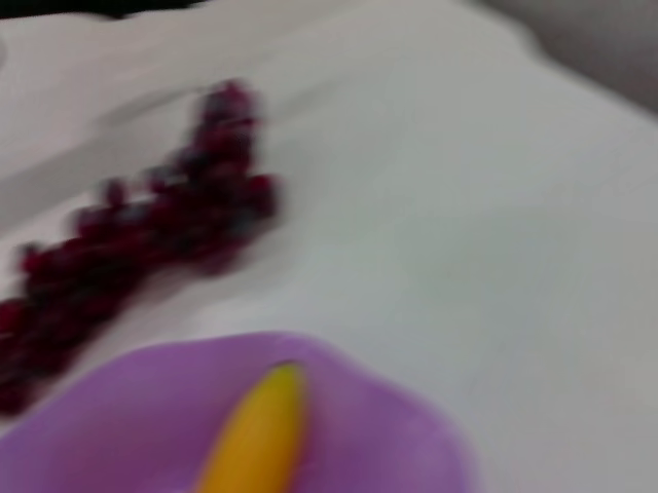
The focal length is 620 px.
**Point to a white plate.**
I don't see any white plate in this image.

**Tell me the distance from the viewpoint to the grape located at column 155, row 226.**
37.8 cm.

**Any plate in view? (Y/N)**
Y.

